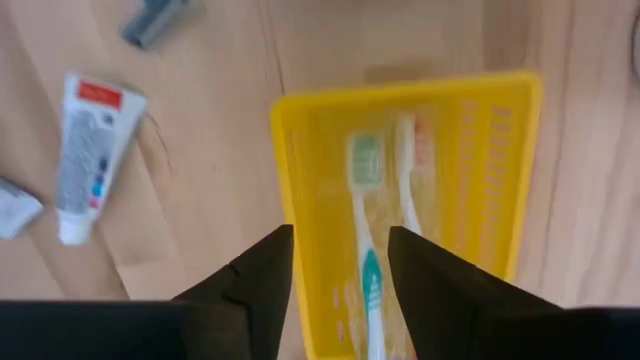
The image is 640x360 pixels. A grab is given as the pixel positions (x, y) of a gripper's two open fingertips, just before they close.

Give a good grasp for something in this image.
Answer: [[56, 152], [140, 177]]

